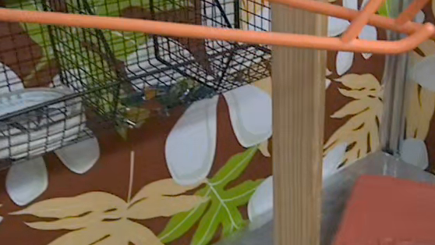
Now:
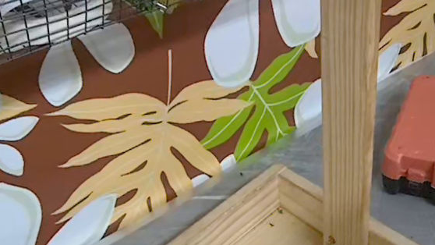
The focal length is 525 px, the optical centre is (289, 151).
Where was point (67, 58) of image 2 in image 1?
[35, 161]
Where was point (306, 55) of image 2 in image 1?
[260, 153]
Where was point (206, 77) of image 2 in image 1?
[166, 176]
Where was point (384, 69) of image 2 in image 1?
[332, 166]
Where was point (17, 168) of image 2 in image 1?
out of view
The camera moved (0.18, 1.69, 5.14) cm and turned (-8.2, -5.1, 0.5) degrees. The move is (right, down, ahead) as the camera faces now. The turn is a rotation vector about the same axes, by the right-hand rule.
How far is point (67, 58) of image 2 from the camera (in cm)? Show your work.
Same point in image 1: (35, 161)
Lens distortion: small, but non-square pixels can throw off triangulation
Depth by eye ~ 51.9 cm
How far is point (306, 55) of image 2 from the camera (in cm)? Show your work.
Same point in image 1: (260, 153)
Lens distortion: small, but non-square pixels can throw off triangulation
Depth by eye ~ 73.1 cm
